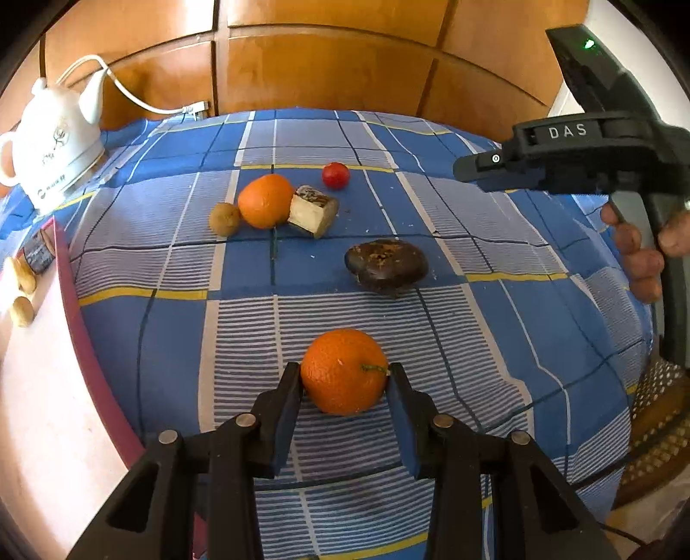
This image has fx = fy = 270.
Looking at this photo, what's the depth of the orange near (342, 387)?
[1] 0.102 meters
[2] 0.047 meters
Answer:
1
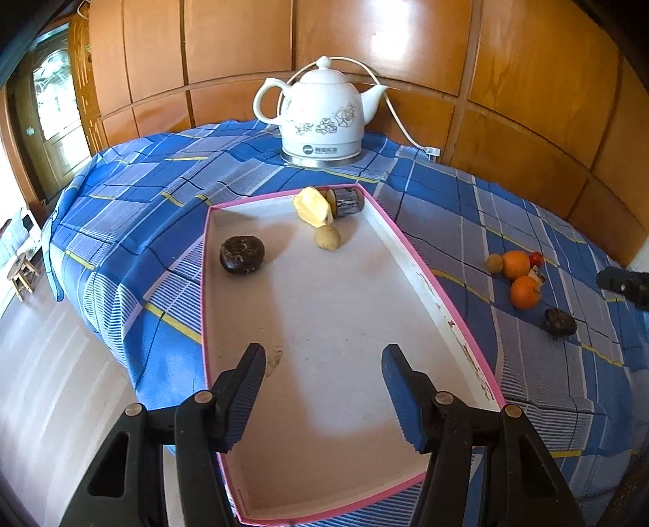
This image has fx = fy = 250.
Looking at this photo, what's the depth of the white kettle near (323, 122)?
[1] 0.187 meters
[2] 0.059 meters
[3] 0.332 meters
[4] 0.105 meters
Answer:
3
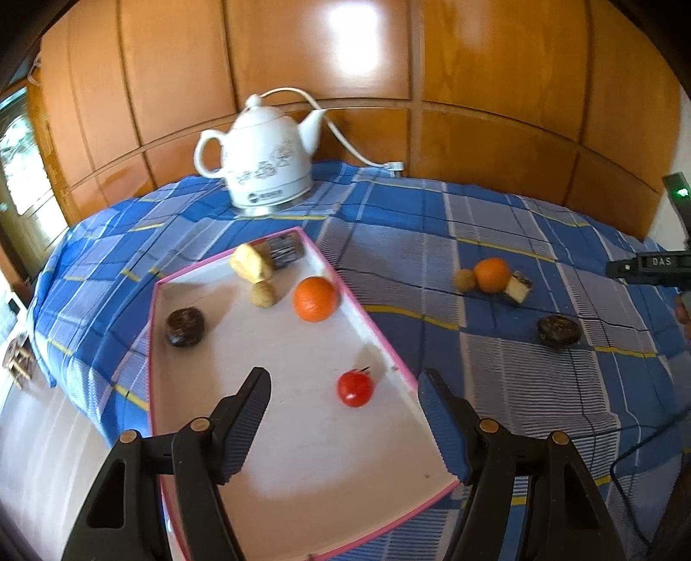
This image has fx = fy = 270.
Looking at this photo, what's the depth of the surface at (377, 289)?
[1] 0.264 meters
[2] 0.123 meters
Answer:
1
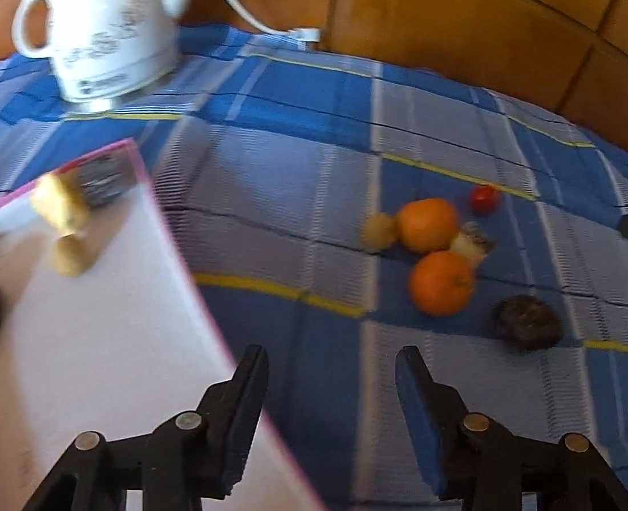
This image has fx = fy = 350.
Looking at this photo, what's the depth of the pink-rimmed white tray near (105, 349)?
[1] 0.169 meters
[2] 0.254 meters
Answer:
1
